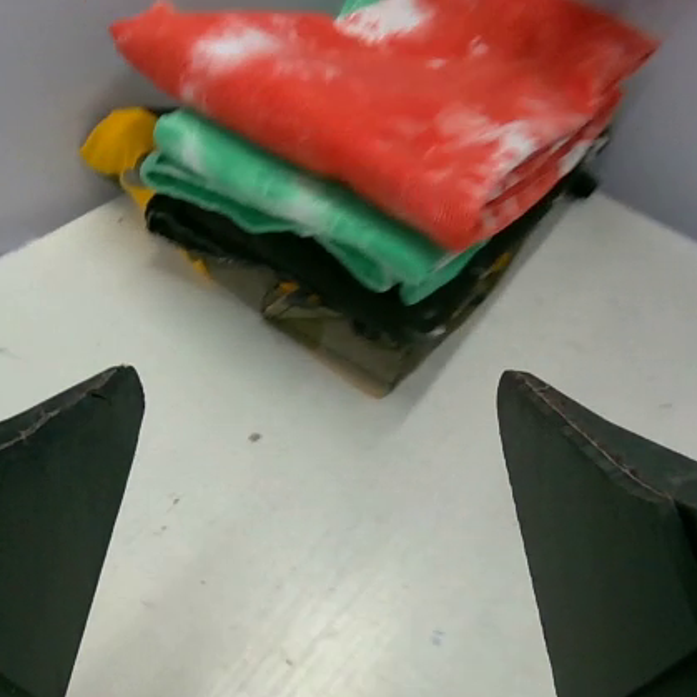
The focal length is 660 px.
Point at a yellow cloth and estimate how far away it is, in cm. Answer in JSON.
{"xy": [117, 137], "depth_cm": 44.0}
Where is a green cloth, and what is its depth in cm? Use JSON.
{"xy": [303, 207], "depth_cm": 33.6}
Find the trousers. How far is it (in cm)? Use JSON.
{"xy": [386, 90], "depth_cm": 35.4}
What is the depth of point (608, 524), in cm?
8.8
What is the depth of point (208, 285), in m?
0.433
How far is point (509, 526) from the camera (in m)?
0.348
